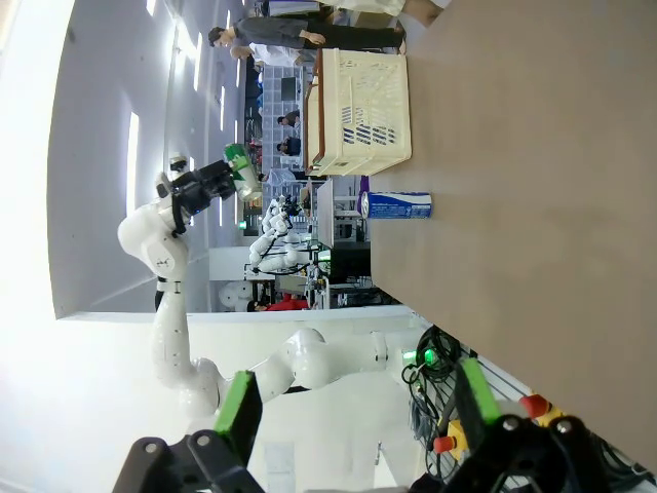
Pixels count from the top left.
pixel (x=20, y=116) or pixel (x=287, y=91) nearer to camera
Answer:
Pixel (x=20, y=116)
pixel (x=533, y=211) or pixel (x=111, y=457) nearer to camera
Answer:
Pixel (x=533, y=211)
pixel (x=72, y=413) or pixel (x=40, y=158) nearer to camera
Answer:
Pixel (x=72, y=413)
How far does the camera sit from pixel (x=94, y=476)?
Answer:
1.38m
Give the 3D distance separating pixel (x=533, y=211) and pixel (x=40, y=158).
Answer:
2.34m
